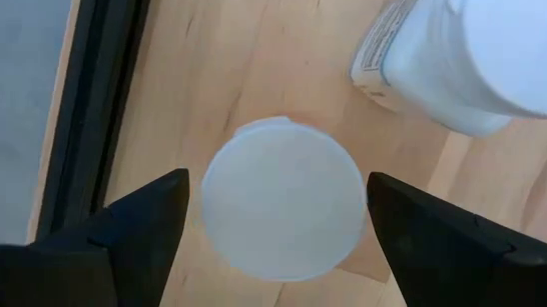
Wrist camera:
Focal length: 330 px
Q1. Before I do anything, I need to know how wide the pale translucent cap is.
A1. 4.2 centimeters

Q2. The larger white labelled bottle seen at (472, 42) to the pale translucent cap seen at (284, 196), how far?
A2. 5.2 centimeters

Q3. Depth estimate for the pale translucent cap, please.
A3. 8.2 centimeters

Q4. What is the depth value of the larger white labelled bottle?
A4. 5.8 centimeters

